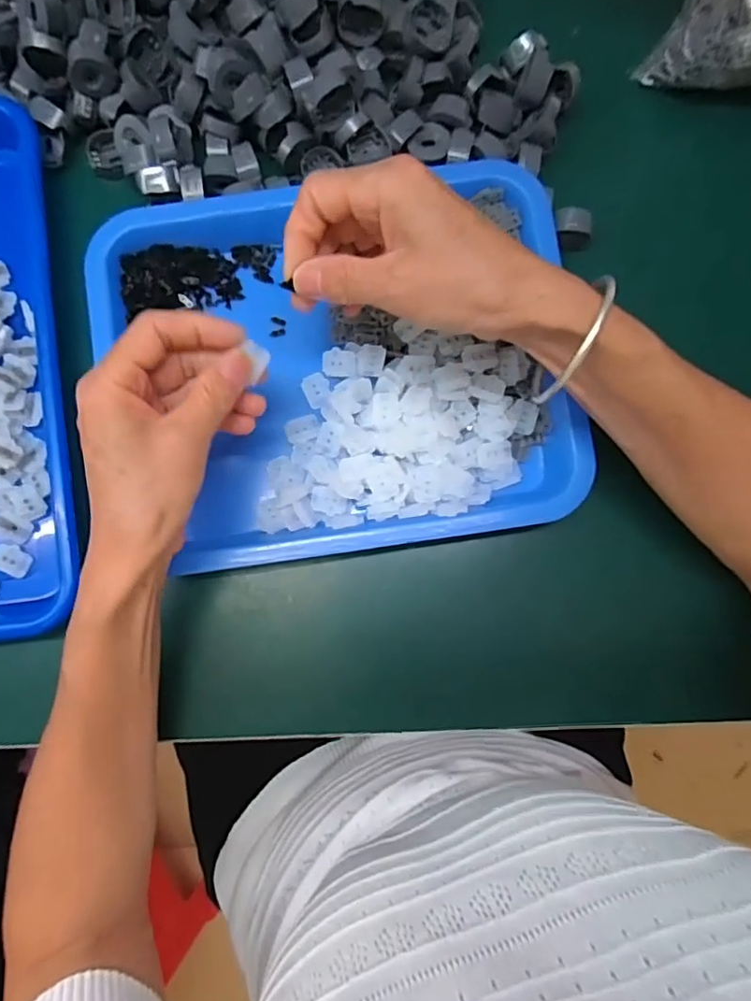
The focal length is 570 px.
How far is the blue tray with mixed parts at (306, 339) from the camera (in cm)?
34.9
